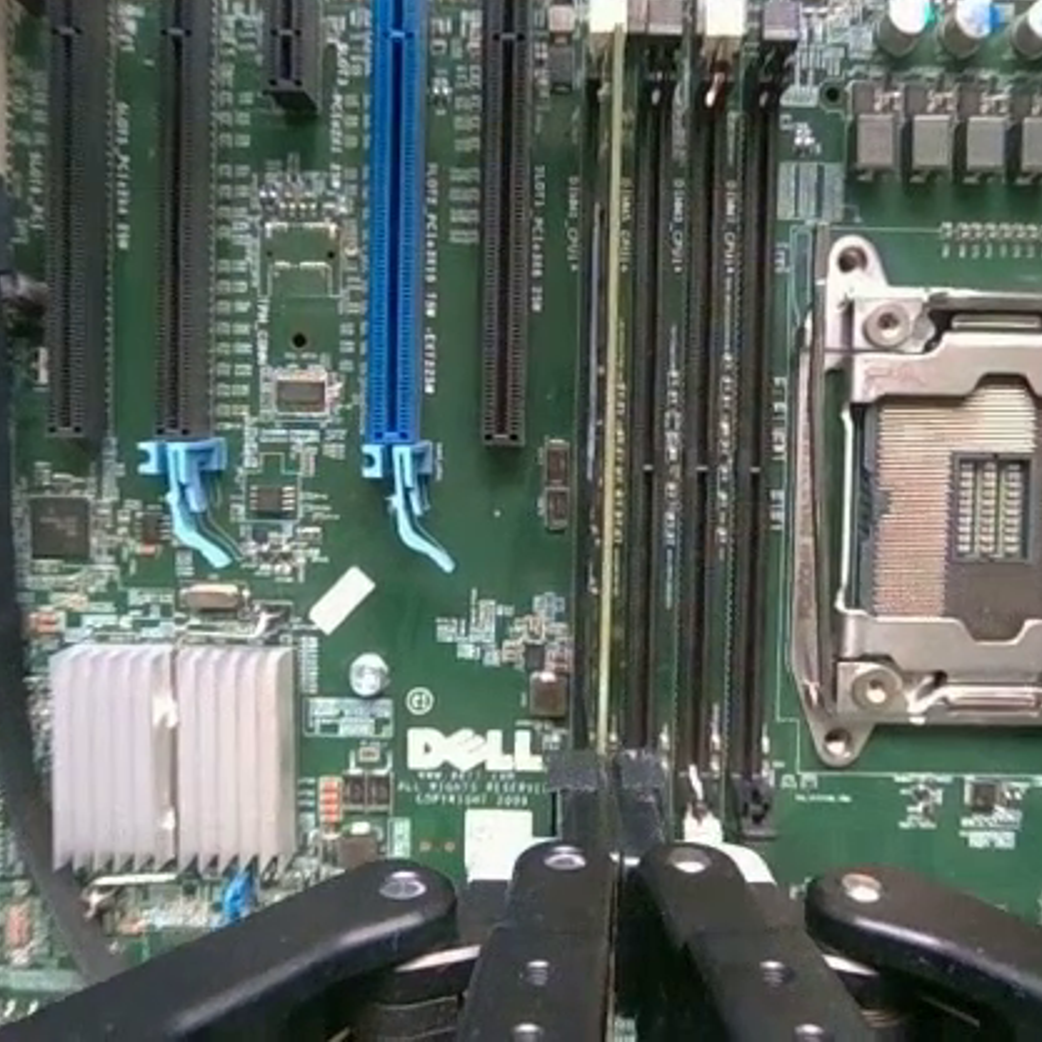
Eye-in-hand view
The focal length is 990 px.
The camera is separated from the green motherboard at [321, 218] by 0.192 m.
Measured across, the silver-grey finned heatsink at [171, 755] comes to 0.045 m.
